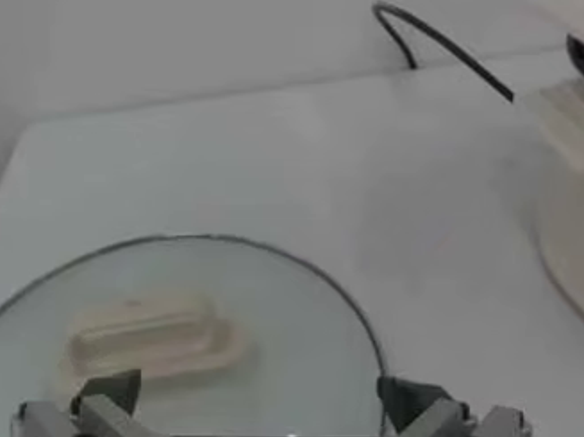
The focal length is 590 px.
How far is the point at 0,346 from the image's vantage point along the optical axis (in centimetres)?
36.4

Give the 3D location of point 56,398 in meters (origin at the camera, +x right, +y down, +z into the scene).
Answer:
(-0.139, 0.106, 0.329)

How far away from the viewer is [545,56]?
71.2cm

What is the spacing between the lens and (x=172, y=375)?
0.343m

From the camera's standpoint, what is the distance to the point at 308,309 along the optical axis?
38.3 cm

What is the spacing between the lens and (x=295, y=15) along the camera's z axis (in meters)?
0.620

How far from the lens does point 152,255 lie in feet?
1.411

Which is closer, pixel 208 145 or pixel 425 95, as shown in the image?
pixel 208 145

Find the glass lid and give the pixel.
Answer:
[263, 404]

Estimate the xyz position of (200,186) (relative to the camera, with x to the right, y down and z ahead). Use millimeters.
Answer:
(-80, -27, 508)

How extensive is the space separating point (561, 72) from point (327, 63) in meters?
0.261

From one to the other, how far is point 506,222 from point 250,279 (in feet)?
0.641

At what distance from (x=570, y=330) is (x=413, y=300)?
0.302 feet

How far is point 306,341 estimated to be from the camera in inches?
14.19

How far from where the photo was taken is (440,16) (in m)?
0.659

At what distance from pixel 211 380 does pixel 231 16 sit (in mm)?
403

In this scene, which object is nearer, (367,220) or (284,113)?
(367,220)

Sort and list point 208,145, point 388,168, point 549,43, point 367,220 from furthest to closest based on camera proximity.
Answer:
point 549,43 > point 208,145 > point 388,168 > point 367,220
